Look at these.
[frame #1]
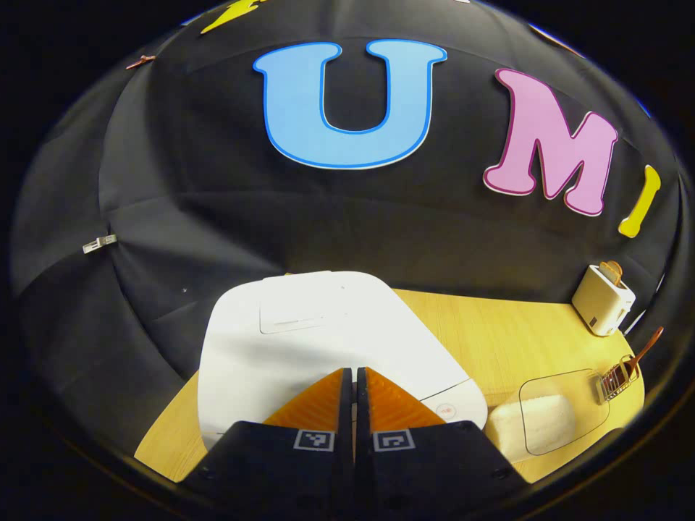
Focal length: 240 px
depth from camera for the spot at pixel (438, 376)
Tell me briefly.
15.7 cm.
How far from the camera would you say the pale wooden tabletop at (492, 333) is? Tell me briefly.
Estimated at 46.7 cm.
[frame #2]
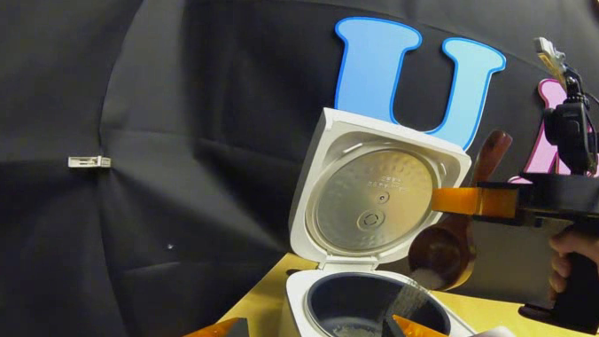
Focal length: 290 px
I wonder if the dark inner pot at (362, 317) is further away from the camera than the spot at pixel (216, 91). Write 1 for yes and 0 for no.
0
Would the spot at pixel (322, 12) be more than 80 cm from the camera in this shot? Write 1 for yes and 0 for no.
0
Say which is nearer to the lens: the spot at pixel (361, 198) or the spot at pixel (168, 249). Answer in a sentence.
The closer one is the spot at pixel (361, 198).
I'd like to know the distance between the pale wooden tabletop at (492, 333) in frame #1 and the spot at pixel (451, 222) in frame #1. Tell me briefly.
32.7 cm or so.
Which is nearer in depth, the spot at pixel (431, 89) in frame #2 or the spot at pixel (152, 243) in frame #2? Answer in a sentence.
The nearer one is the spot at pixel (431, 89) in frame #2.
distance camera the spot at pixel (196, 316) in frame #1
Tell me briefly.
Estimated at 61.8 cm.
